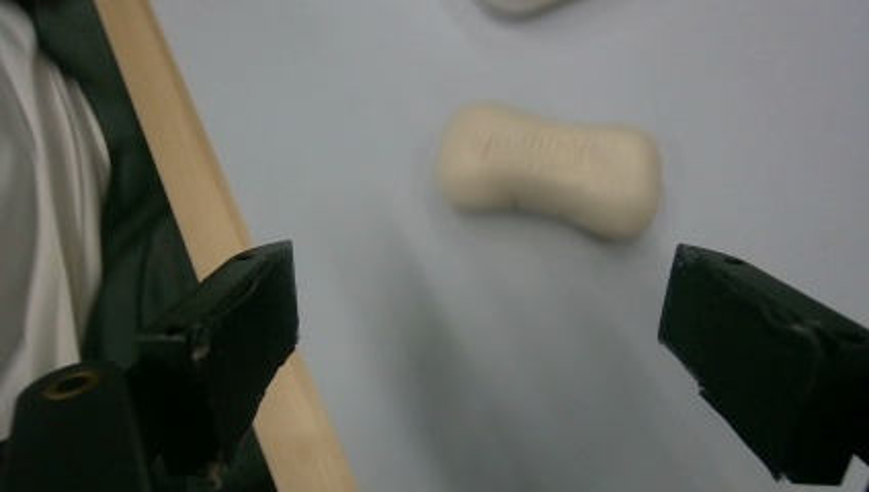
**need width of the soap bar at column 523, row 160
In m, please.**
0.038 meters

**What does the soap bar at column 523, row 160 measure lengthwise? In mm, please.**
88 millimeters

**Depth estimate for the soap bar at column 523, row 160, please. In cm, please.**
17.7 centimeters

